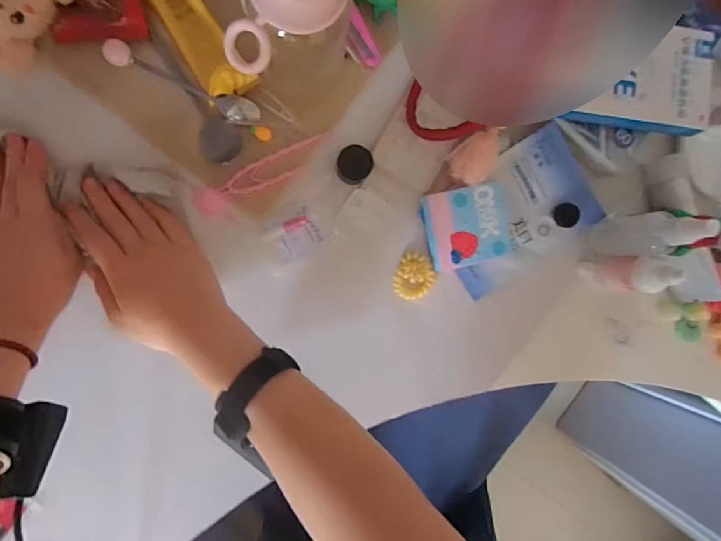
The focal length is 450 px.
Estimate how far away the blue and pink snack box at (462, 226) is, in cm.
44.7
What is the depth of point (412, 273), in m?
0.445
